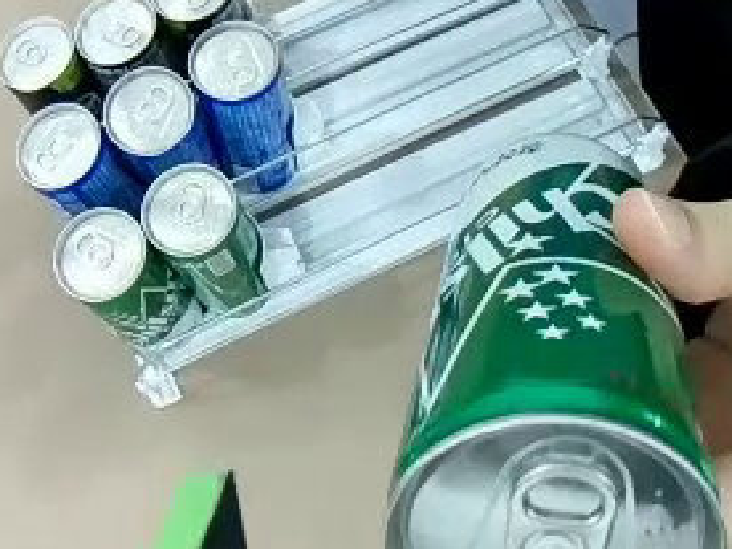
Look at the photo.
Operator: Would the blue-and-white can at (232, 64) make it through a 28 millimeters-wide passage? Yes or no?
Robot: No
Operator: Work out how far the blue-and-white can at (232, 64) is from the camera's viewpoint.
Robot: From the viewpoint of this photo, the blue-and-white can at (232, 64) is 517 millimeters away.
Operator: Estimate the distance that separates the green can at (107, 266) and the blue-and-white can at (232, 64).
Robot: A straight line from the green can at (107, 266) to the blue-and-white can at (232, 64) would be 132 millimeters long.
